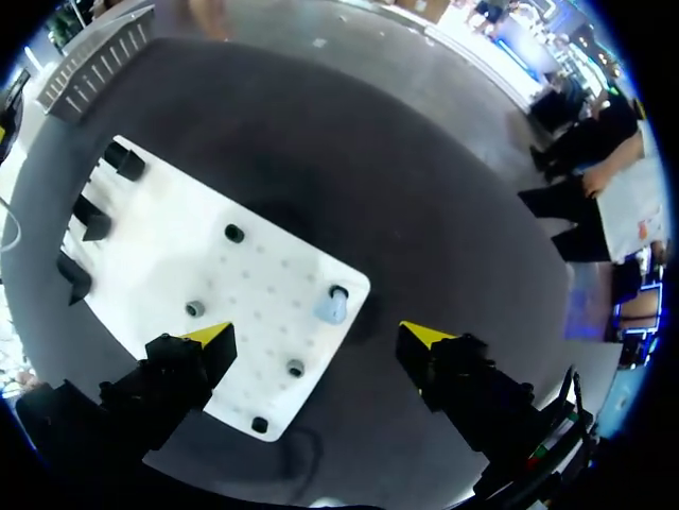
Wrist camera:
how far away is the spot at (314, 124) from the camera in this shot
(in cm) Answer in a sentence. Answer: The estimated depth of the spot at (314, 124) from the camera is 17.2 cm.
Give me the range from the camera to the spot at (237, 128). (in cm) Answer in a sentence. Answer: Relative to the camera, the spot at (237, 128) sits at a depth of 16.2 cm.
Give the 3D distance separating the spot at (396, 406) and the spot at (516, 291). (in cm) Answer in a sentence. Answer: A straight line from the spot at (396, 406) to the spot at (516, 291) would be 17.5 cm long.
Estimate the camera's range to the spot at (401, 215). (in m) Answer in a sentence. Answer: From the lens, the spot at (401, 215) is about 0.171 m away.
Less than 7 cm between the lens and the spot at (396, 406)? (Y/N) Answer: N
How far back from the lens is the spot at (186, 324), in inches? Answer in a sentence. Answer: The range from the camera to the spot at (186, 324) is 5.3 in.
